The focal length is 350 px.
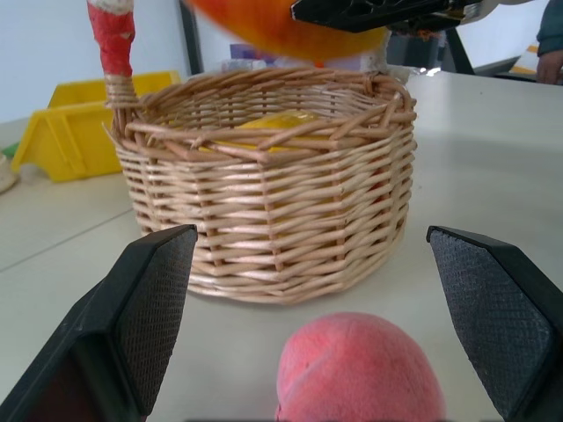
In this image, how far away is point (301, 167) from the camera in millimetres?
164

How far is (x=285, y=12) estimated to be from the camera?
169 millimetres

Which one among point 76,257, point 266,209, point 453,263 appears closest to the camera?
point 453,263

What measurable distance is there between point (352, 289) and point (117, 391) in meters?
0.170

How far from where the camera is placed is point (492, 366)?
2.88 inches

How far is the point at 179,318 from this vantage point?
89 mm

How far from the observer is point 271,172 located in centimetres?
15.9

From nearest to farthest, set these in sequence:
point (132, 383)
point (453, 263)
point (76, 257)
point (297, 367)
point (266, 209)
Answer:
point (132, 383) → point (453, 263) → point (297, 367) → point (266, 209) → point (76, 257)

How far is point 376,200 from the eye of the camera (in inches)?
7.75

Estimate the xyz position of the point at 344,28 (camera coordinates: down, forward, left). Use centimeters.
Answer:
(-8.7, 16.1, -3.0)

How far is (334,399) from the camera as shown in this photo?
0.107m

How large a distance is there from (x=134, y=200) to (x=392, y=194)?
155 mm

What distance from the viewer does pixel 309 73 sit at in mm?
298

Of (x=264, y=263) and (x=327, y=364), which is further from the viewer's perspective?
(x=264, y=263)

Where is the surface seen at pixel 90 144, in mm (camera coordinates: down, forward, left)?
(-70, 347, 191)

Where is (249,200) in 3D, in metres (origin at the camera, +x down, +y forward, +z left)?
(-0.006, 0.165, 0.014)

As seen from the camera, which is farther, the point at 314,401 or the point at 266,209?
the point at 266,209

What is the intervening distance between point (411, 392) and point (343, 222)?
89 millimetres

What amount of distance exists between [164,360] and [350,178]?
127 millimetres

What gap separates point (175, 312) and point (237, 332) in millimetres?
116

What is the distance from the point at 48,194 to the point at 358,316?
34.4cm

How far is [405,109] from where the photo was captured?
0.195 m
